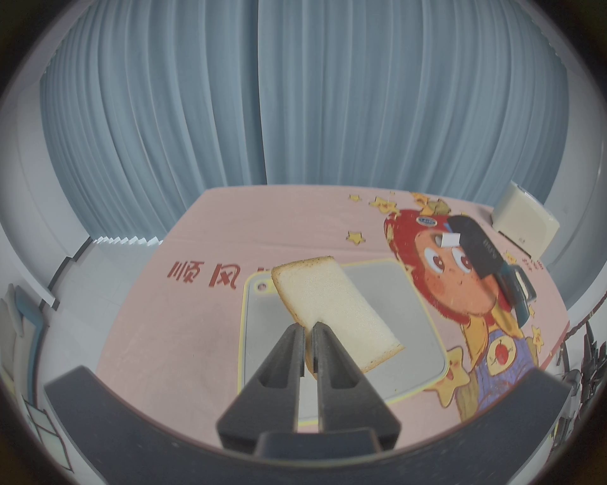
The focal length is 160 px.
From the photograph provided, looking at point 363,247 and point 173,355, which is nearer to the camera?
point 173,355

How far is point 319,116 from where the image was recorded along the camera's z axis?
736 millimetres

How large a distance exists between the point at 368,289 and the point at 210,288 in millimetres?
240

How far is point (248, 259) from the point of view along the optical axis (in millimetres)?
273

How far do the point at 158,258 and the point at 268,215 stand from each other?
254 mm

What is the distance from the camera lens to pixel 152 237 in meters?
1.343

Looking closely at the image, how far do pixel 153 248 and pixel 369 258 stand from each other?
196.3cm

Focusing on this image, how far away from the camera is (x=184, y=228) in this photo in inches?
13.32

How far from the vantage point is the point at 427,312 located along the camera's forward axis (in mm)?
193

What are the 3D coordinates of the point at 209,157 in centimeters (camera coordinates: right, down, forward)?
(-58.1, -52.6, 86.3)

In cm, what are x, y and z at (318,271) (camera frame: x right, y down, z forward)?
(0.9, 1.7, 9.7)

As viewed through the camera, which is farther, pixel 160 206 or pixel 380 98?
pixel 160 206

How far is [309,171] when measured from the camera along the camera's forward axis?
3.078 ft

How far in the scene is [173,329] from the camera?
0.583 feet

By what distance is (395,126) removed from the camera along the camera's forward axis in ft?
2.322

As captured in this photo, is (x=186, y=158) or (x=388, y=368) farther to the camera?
(x=186, y=158)

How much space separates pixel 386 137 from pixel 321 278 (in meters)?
0.999
